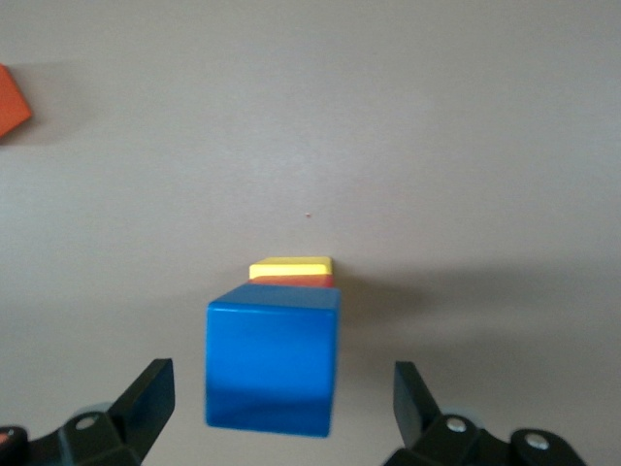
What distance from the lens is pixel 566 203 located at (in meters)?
0.265

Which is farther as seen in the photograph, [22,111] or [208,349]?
[22,111]

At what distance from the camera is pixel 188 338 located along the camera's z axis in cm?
30.4

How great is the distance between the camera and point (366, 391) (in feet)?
0.945

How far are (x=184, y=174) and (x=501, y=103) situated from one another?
243 millimetres

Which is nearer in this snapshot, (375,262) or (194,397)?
(375,262)

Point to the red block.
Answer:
(296, 281)

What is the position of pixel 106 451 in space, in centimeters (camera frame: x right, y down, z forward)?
(-5.3, 5.5, 9.5)

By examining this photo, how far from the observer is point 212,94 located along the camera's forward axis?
29.2cm

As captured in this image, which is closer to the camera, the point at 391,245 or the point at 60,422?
the point at 391,245

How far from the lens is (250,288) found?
18.3cm

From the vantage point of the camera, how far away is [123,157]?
30.3 cm

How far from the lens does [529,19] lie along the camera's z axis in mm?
262

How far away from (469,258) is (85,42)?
0.348 m

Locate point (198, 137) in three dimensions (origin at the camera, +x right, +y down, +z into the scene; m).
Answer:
(-0.090, -0.076, 0.295)

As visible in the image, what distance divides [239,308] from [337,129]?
18.2 centimetres

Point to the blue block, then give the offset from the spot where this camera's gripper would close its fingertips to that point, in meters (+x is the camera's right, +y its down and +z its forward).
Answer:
[274,355], offset (-0.004, -0.015, -0.025)

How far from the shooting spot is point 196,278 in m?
0.300

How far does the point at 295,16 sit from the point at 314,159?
0.109 meters
